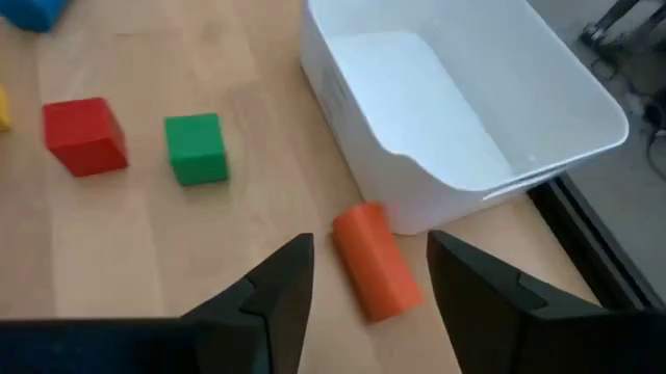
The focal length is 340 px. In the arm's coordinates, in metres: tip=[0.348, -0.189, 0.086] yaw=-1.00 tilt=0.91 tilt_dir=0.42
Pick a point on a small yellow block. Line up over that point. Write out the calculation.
Small yellow block: pixel (3, 95)
Where the gripper would land: (322, 306)
Offset right in the image ≈ -0.200 m
Offset up in the image ≈ 0.113 m
Image right, in the arm's axes = (cos(yaw), sin(yaw)) = (cos(-1.00), sin(-1.00)) = (0.540, -0.841)
Image up, in the arm's axes = (-sin(yaw), cos(yaw)) = (0.841, 0.540)
Move = offset right × image right + offset up × image up = -0.200 × (0.540, -0.841) + 0.113 × (0.841, 0.540) = (-0.013, 0.229) m
Goal = tip + move = (0.348, -0.189) + (-0.013, 0.229) = (0.335, 0.040) m
Length of the move = √((-0.013)² + 0.229²) = 0.229 m
Lined up to begin with (within 0.02 m)? 0.229 ≥ 0.02, so no
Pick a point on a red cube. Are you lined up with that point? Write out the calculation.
Red cube: pixel (84, 136)
Where the gripper would land: (322, 306)
Offset right in the image ≈ -0.132 m
Offset up in the image ≈ 0.072 m
Image right, in the arm's axes = (cos(yaw), sin(yaw)) = (cos(-1.00), sin(-1.00)) = (0.540, -0.841)
Image up, in the arm's axes = (-sin(yaw), cos(yaw)) = (0.841, 0.540)
Move = offset right × image right + offset up × image up = -0.132 × (0.540, -0.841) + 0.072 × (0.841, 0.540) = (-0.011, 0.150) m
Goal = tip + move = (0.348, -0.189) + (-0.011, 0.150) = (0.337, -0.039) m
Length of the move = √((-0.011)² + 0.150²) = 0.150 m
Lined up (within 0.02 m)? 0.150 ≥ 0.02, so no
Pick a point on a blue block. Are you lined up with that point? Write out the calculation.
Blue block: pixel (33, 15)
Where the gripper would land: (322, 306)
Offset right in the image ≈ -0.200 m
Offset up in the image ≈ 0.171 m
Image right, in the arm's axes = (cos(yaw), sin(yaw)) = (cos(-1.00), sin(-1.00)) = (0.540, -0.841)
Image up, in the arm's axes = (-sin(yaw), cos(yaw)) = (0.841, 0.540)
Move = offset right × image right + offset up × image up = -0.200 × (0.540, -0.841) + 0.171 × (0.841, 0.540) = (0.036, 0.261) m
Goal = tip + move = (0.348, -0.189) + (0.036, 0.261) = (0.384, 0.072) m
Length of the move = √(0.036² + 0.261²) = 0.263 m
Lined up (within 0.02 m)? 0.263 ≥ 0.02, so no
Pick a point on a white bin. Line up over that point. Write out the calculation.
White bin: pixel (468, 108)
Where the gripper would land: (322, 306)
Offset right in the image ≈ 0.116 m
Offset up in the image ≈ 0.158 m
Image right, in the arm's axes = (cos(yaw), sin(yaw)) = (cos(-1.00), sin(-1.00)) = (0.540, -0.841)
Image up, in the arm's axes = (-sin(yaw), cos(yaw)) = (0.841, 0.540)
Move = offset right × image right + offset up × image up = 0.116 × (0.540, -0.841) + 0.158 × (0.841, 0.540) = (0.196, -0.012) m
Goal = tip + move = (0.348, -0.189) + (0.196, -0.012) = (0.544, -0.201) m
Length of the move = √(0.196² + (-0.012)²) = 0.196 m
Lined up to begin with (within 0.02 m)? 0.196 ≥ 0.02, so no
